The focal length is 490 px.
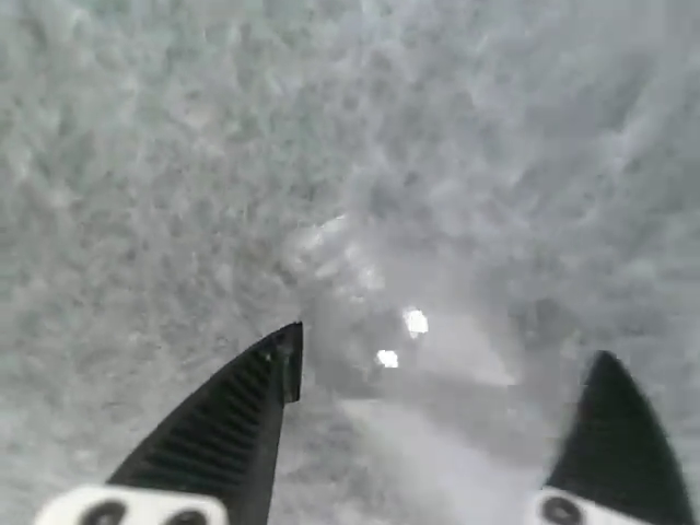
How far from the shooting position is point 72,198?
0.390 feet

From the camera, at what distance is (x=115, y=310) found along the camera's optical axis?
0.434ft

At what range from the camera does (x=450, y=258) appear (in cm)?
12.5

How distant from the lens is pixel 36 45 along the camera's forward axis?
0.105 metres

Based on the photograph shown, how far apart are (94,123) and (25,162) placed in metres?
0.020

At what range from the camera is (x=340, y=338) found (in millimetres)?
135

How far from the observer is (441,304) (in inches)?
5.15

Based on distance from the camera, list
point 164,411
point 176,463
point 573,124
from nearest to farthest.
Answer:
point 176,463
point 573,124
point 164,411

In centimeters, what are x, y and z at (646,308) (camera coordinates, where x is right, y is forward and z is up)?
(7.6, 13.1, -1.2)

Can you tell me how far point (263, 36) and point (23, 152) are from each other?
0.062m

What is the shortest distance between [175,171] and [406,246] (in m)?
0.058

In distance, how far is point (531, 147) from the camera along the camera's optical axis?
0.113 metres

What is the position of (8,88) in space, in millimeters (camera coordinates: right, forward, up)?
(-78, 108, 39)

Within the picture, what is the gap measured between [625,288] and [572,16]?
68 mm

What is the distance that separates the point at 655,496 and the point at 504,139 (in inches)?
2.96

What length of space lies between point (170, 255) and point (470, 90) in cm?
8.3

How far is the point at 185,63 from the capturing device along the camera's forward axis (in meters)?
0.106

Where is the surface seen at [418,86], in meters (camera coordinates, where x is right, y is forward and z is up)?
(0.013, 0.108, 0.039)

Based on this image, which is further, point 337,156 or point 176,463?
point 337,156

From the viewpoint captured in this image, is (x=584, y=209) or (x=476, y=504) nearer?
(x=584, y=209)

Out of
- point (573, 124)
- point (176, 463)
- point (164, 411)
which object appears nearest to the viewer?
point (176, 463)

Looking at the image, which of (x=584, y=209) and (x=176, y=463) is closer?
(x=176, y=463)

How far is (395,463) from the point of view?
15.4 cm
